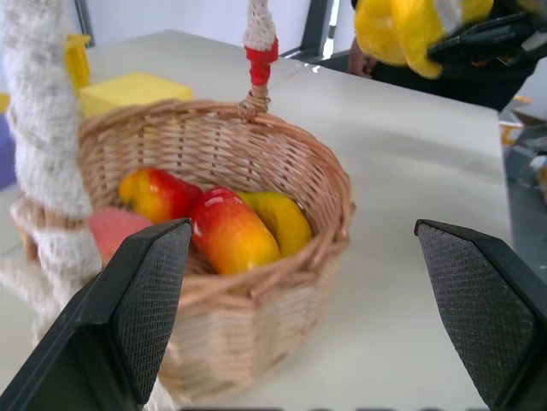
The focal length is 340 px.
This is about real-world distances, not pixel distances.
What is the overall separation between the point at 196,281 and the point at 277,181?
0.17 m

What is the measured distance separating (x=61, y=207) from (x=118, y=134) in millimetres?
160

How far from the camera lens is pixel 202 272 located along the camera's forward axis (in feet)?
0.86

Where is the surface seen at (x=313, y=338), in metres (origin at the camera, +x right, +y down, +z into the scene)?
(0.027, 0.092, 0.234)

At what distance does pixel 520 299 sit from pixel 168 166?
283mm

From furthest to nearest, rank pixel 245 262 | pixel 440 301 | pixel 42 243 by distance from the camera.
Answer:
pixel 245 262 → pixel 42 243 → pixel 440 301

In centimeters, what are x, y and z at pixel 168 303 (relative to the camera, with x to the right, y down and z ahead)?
(-2.6, 2.4, 8.4)

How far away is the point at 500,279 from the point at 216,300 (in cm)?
10.6

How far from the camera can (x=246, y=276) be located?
14.7cm

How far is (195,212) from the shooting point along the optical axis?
25.9cm

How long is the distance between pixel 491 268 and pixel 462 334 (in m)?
0.02

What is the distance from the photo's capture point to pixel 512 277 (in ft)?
0.21

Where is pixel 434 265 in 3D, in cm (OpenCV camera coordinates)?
(4.5, 1.6, 9.4)

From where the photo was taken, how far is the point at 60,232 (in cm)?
11.6

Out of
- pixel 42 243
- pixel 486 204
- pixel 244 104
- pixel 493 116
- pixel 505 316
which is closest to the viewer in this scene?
pixel 505 316

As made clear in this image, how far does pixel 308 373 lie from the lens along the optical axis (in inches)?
8.46

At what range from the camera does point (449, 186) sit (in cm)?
41.6

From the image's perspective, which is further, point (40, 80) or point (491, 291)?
point (40, 80)

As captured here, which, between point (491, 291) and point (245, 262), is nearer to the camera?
point (491, 291)

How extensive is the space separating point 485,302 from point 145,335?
71 millimetres

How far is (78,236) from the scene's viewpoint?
119mm

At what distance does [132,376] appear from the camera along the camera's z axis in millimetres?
64

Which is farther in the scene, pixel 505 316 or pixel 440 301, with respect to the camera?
pixel 440 301
